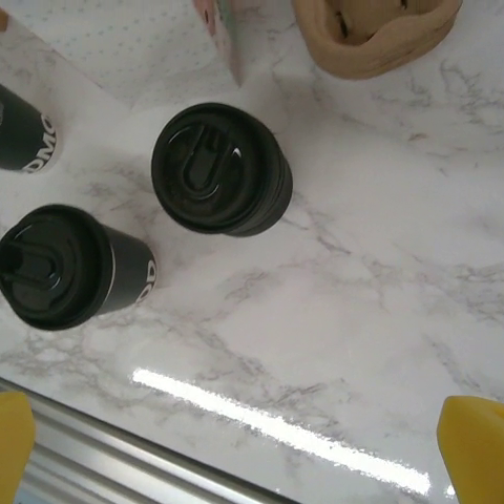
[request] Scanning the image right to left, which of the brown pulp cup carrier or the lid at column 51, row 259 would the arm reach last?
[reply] The lid
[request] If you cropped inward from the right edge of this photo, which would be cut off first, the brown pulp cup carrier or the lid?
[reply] The brown pulp cup carrier
